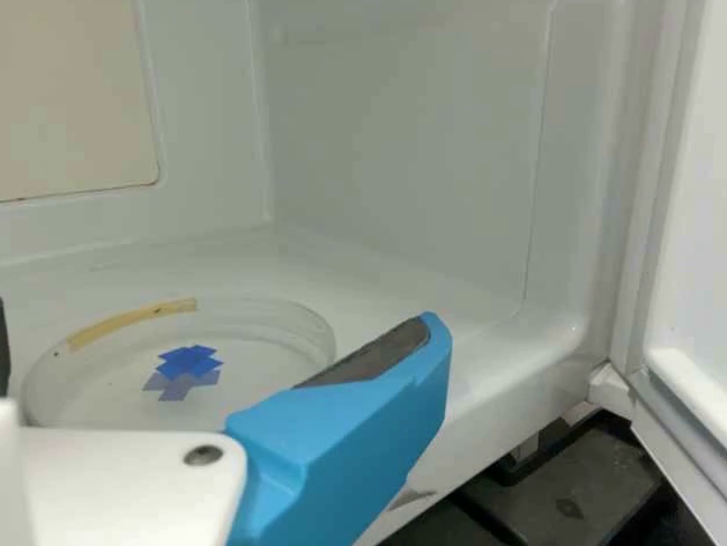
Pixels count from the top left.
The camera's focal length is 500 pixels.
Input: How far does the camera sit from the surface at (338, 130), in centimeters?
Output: 31.0
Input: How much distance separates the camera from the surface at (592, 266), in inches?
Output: 7.9
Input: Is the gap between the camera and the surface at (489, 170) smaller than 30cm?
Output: Yes
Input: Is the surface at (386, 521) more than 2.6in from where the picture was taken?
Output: Yes
